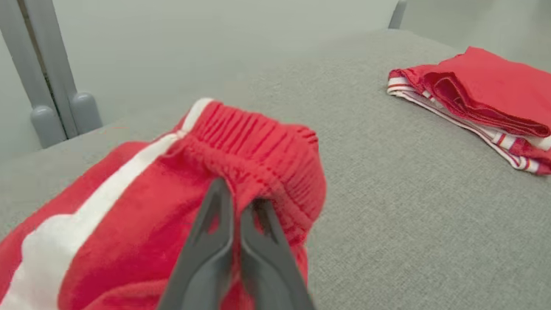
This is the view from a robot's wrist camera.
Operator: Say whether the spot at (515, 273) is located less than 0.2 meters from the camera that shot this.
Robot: no
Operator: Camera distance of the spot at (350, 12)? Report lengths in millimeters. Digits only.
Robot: 986
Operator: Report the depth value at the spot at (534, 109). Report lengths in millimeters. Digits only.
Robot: 412
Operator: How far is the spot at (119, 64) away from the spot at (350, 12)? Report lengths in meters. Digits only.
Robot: 0.638
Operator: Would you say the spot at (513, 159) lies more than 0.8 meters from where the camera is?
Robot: no
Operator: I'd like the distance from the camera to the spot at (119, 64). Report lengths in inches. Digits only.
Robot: 24.0
